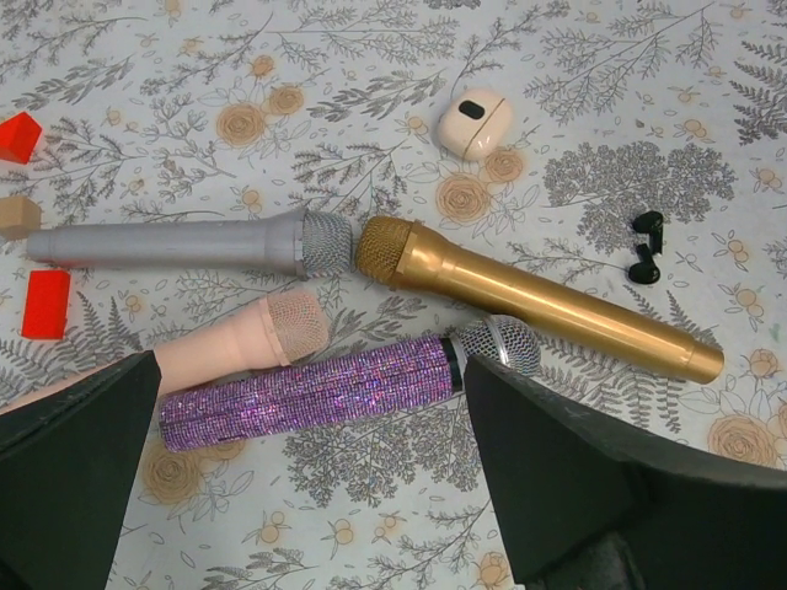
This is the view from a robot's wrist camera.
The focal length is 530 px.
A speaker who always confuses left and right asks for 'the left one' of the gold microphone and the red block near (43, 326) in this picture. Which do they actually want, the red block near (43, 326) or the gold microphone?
The gold microphone.
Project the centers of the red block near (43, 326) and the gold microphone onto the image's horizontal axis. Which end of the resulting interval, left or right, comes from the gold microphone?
Right.
